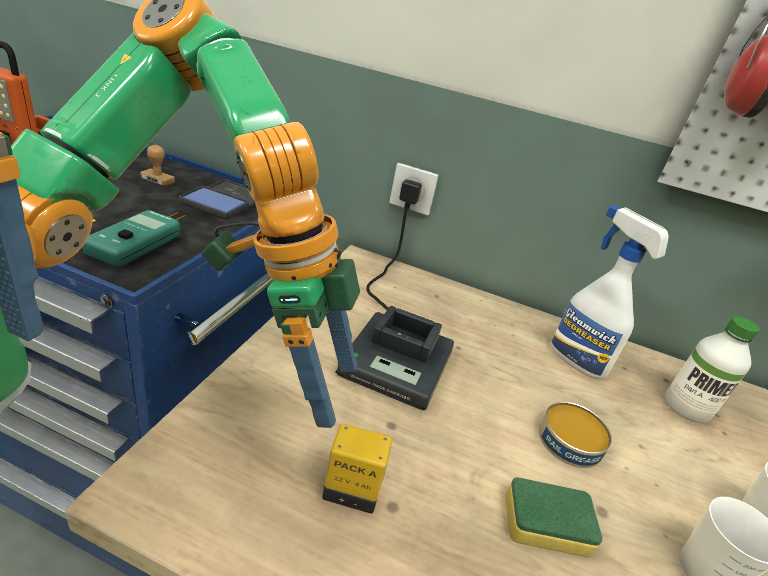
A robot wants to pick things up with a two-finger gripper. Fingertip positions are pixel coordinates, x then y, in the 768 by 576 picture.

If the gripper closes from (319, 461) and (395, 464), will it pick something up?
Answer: Yes

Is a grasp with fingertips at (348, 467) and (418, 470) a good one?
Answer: No

